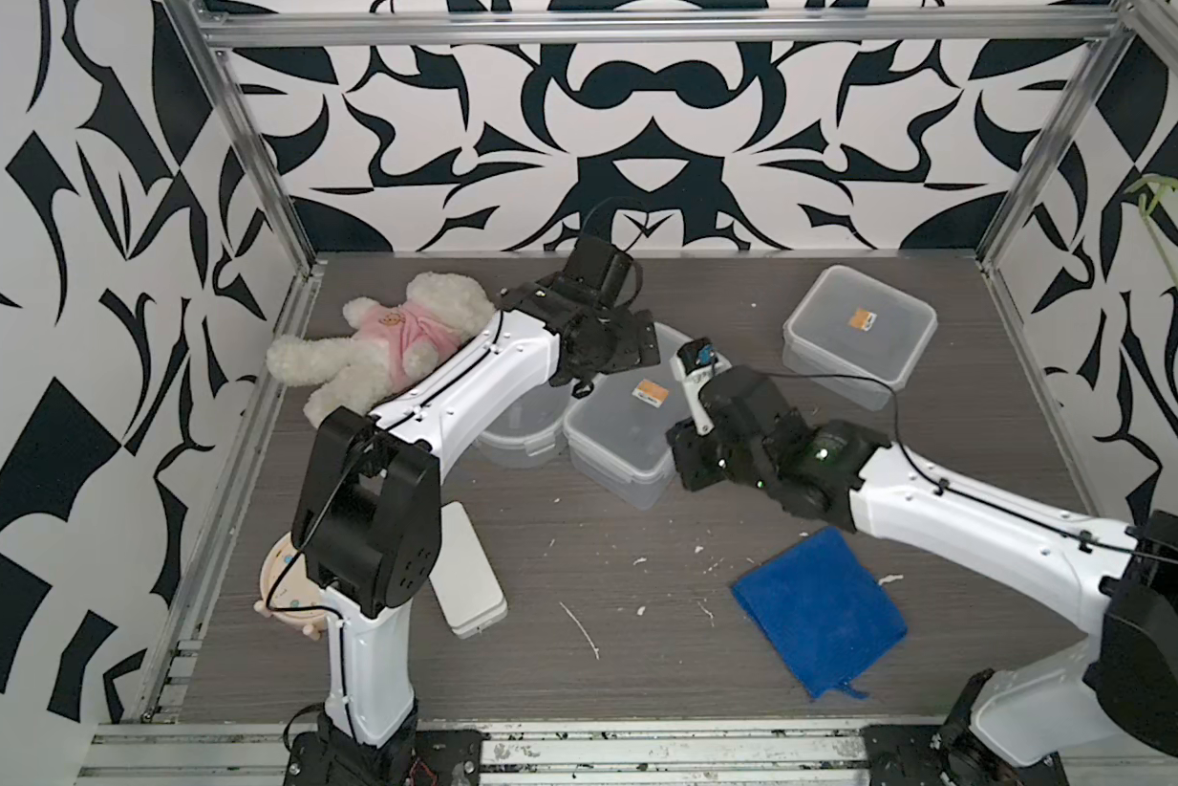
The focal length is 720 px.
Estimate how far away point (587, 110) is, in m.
1.067
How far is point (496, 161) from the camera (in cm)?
113.3
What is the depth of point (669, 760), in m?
0.763
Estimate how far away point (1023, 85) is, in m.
1.033
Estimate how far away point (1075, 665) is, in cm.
52.8
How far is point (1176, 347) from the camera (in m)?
0.866
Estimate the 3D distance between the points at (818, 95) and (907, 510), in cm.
70.3
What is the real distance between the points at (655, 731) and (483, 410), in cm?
45.1
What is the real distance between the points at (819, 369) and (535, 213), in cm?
52.1
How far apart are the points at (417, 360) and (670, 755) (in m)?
0.555
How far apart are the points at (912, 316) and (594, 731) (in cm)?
70.1
